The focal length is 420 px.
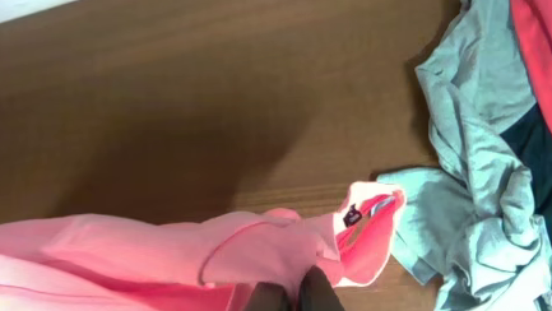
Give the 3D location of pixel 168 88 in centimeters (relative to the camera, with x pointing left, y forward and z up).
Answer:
(16.2, 63.0, 10.2)

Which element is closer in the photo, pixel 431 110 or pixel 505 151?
pixel 505 151

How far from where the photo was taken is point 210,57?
620mm

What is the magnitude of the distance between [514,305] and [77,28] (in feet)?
2.44

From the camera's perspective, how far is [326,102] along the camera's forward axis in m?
0.55

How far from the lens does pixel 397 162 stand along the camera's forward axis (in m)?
0.51

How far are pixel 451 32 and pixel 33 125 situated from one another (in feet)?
2.14

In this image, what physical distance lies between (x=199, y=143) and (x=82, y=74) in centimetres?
25.4

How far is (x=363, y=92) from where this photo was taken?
0.54m

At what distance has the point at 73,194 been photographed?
63.7cm

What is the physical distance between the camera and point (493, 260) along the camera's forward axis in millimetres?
388

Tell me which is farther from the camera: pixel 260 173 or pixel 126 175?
pixel 126 175

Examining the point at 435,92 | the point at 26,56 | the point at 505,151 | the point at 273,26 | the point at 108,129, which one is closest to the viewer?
the point at 505,151

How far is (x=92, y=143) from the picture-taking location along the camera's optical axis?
64.8 cm

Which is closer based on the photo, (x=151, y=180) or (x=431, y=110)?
(x=431, y=110)

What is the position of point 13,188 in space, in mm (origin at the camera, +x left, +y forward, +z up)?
(416, 671, -51)

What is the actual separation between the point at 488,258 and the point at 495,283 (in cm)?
2.6

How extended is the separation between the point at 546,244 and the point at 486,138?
126 millimetres

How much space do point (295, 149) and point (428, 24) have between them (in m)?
0.24

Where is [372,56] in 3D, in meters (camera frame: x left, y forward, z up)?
(-0.131, 0.549, 0.133)

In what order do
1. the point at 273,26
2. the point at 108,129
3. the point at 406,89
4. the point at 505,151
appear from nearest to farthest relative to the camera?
the point at 505,151 < the point at 406,89 < the point at 273,26 < the point at 108,129

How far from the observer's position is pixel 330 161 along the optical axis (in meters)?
0.54

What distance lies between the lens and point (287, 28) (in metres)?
0.59
